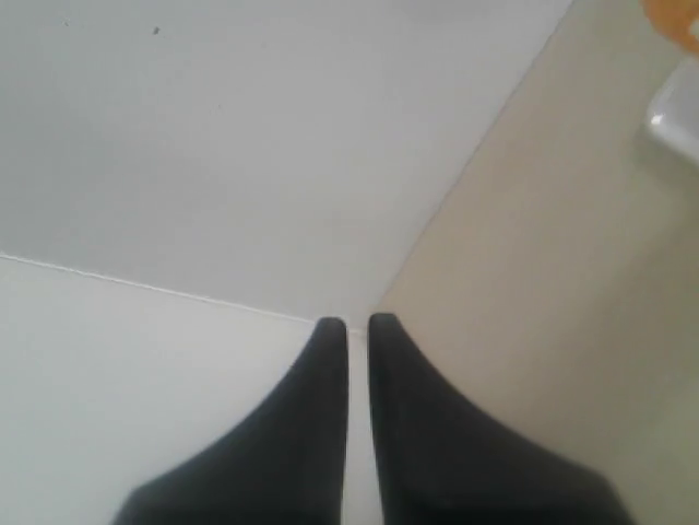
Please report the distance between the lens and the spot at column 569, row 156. The camera is 57.2 cm from the spot at column 569, row 156.
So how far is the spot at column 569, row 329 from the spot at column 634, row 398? I get 8.7 cm.
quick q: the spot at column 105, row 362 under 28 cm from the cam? No
